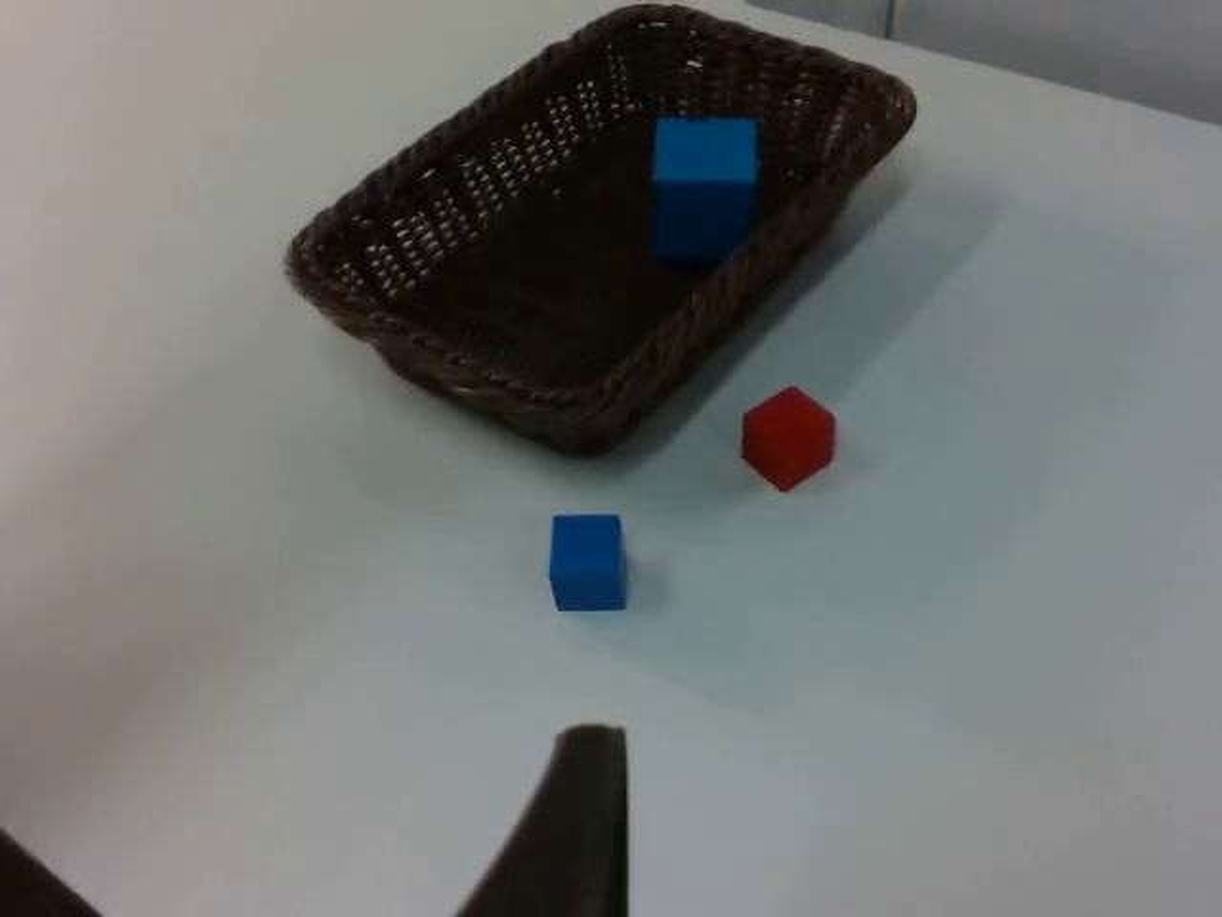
Could you tell me the width of the large blue block located at (705, 186) (cm)? Just the number.
4.9
To grasp the small blue block located at (587, 562), what opening width is needed (cm)? Just the number.
2.9
What gripper opening do I need for the red block located at (787, 436) (cm)? Just the number.
4.1
Quick check: how far is the red block located at (787, 436) from the large blue block located at (705, 186) (cm)? Just the number.
14.2
Length of the large blue block located at (705, 186) (cm)? Just the number.
7.0
The small blue block located at (587, 562) to the whole basket located at (480, 373), how far (cm)? Just the number.
9.6
